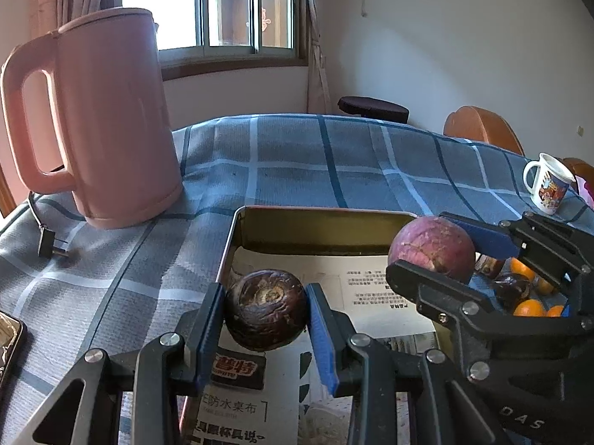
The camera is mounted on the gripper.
To get to the spot where the purple fruit @ (431, 247) is, the metal tray @ (323, 214) should go, by the camera's axes, 31 mm to the right, 18 mm down and 96 mm back.
Horizontal move in the image needed to bring the pink kettle to the purple fruit @ (431, 247): right.
the depth move for the metal tray @ (323, 214) to reach the dark brown wrinkled fruit @ (265, 309), relative to the camera, is closer
In this picture, the pink kettle is positioned, with respect to the dark brown wrinkled fruit @ (265, 309), to the left.
the pink kettle is the destination; in depth from the camera, the purple fruit @ (431, 247) goes farther
Considering only the image's vertical axis, the way the metal tray @ (323, 214) lies from the dark brown wrinkled fruit @ (265, 309) is up.
